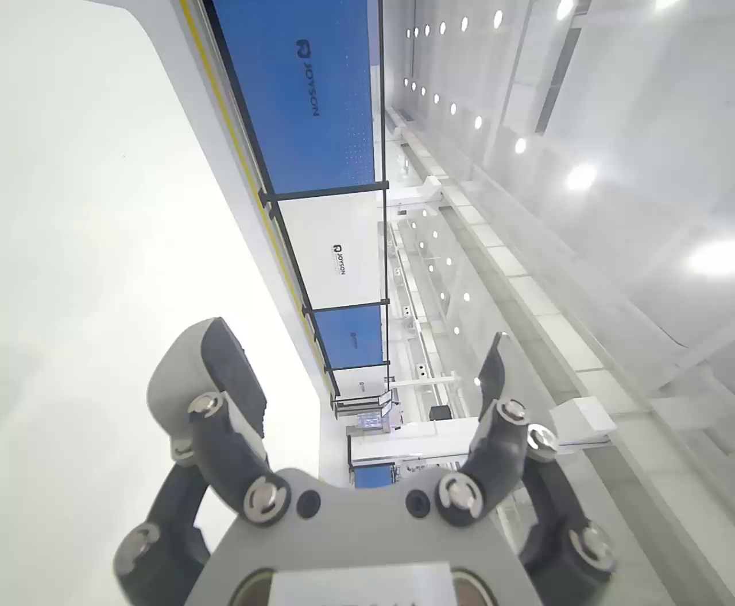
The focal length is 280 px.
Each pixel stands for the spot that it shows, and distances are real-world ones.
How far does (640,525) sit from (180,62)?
4895 millimetres

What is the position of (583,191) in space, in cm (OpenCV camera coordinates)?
(236.1, -133.8, 269.4)

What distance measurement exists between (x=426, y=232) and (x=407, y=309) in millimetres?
1908

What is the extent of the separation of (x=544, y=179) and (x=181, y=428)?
13.797 ft

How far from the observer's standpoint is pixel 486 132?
13.118ft

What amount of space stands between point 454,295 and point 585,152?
2.926 m

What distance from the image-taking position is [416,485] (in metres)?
0.061

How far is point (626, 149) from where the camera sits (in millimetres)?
2209

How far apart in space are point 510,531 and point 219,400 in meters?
5.374

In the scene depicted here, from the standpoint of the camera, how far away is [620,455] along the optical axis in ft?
7.894

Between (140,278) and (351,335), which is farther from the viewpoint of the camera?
(351,335)

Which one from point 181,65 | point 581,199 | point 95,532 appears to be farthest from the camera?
point 581,199

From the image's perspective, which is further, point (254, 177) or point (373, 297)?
point (373, 297)

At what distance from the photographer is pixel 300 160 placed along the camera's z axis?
2059mm

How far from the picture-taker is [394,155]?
6105mm

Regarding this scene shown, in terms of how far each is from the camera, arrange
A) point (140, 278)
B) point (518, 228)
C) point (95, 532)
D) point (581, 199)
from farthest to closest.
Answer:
1. point (518, 228)
2. point (581, 199)
3. point (140, 278)
4. point (95, 532)

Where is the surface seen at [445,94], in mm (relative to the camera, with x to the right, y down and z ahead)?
(1662, -4295, 4919)

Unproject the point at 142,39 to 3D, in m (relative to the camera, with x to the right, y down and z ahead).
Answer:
(-0.254, -0.328, 0.286)

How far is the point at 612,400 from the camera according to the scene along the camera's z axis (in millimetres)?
2514

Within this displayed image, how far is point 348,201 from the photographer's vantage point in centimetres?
213.5

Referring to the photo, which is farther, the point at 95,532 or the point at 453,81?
the point at 453,81

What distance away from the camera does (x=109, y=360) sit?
0.220 metres

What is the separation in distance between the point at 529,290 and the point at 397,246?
356.9 centimetres
